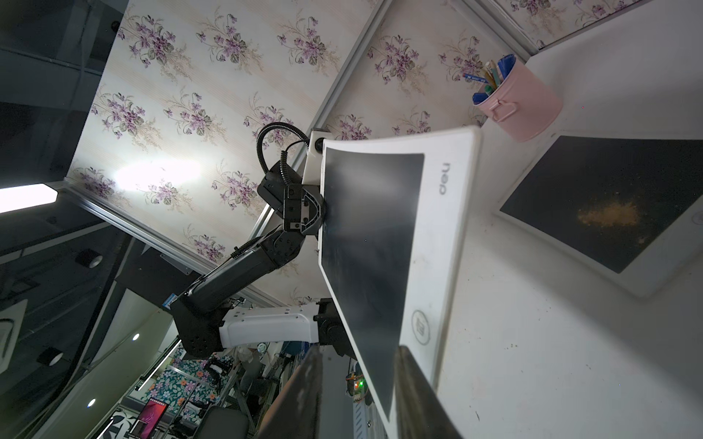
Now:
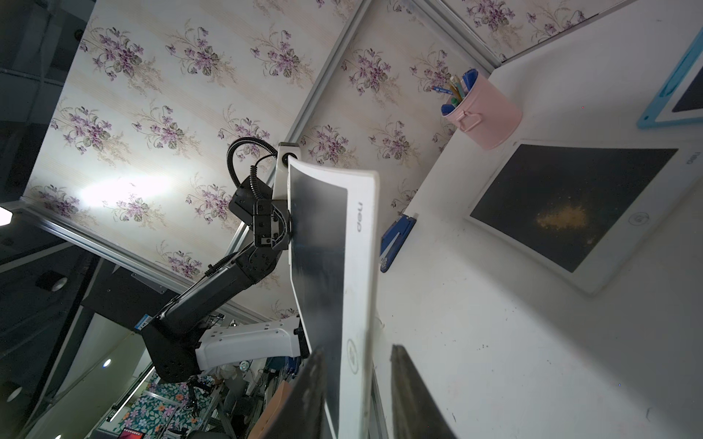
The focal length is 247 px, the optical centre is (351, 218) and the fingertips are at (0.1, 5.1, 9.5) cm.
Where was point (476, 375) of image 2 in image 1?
[503, 374]
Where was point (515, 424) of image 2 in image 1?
[546, 427]
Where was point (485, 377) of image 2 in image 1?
[513, 377]
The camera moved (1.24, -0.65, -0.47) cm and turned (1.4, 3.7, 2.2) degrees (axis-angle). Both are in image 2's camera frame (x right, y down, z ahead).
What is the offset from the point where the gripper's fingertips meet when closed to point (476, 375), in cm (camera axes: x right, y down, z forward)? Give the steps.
In image 1: (503, 374)
Lens distortion: small, but non-square pixels can throw off triangulation
Depth by eye ≈ 28.1 cm
Right of the camera ≈ 14.2 cm
Down from the camera ≈ 16.7 cm
Offset = (right, down, depth) − fingertips = (14.2, 16.7, 28.1) − (0.1, 5.1, 9.5) = (14.1, 11.6, 18.6) cm
Is that point where the fingertips would close? no
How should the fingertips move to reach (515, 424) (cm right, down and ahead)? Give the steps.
In image 1: (546, 427)
Lens distortion: small
Without the rotation = (546, 427) rotated by (-1.4, -3.7, -2.2) degrees = (532, 420)
Disparity in x = 532 − 515 = 17 px
Pixels from centre = 532 − 351 = 181 px
Depth = (focal length × move right − pixels from centre × move ahead) / disparity = (247 × 1.24 − 181 × (-0.47)) / 17 = (306.28 − (-85.07)) / 17 = 391.35 / 17 = 23.0 cm
Right of the camera ≈ 15.3 cm
Down from the camera ≈ 18.0 cm
Offset = (right, down, depth) − fingertips = (15.3, 18.0, 23.0) − (0.1, 5.1, 9.5) = (15.2, 12.9, 13.5) cm
Is that point where the fingertips would close? no
